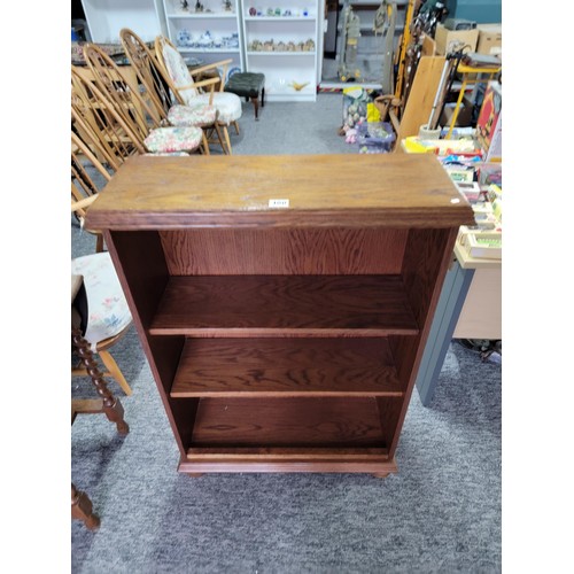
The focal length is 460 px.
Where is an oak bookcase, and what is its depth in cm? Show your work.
Location: (282, 299)
Edge pixels: (128, 161), (403, 409)
Size in pixels = √((403 − 128)² + (409 − 161)²) = 370 px
Real size ≈ 95.3 cm
Distance = focal length × real size / size in pixels = 460 × 95.3 / 370 = 118.5 cm
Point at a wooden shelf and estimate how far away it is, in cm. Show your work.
Location: (285, 305)
Edge pixels: (158, 308), (409, 305)
Size in pixels = √((409 − 158)² + (308 − 305)²) = 251 px
Real size ≈ 63.2 cm
Distance = focal length × real size / size in pixels = 460 × 63.2 / 251 = 115.8 cm
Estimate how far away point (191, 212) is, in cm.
88.9
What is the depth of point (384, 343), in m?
1.41
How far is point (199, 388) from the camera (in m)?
1.28
